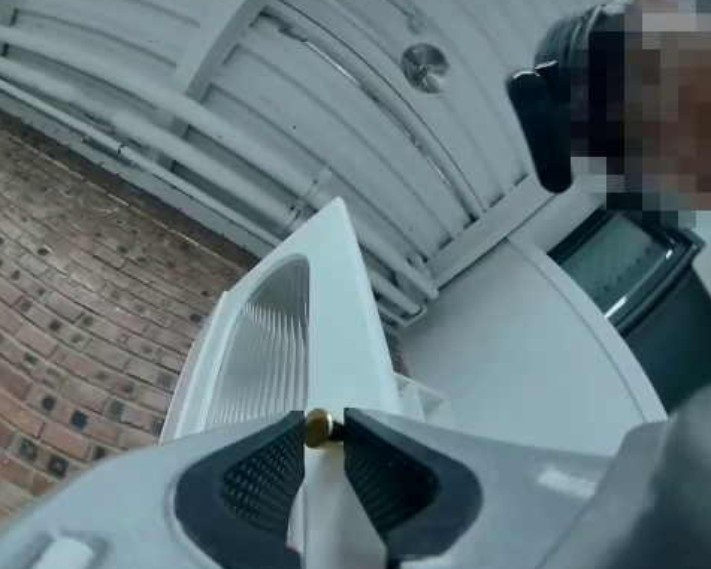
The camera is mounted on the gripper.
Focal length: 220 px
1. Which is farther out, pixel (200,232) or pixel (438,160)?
pixel (438,160)
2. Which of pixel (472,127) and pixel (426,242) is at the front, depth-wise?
pixel (472,127)
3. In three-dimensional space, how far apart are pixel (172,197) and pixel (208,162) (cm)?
29.3
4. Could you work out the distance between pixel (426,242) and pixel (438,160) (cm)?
57.9
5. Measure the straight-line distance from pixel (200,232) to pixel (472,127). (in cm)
160.7
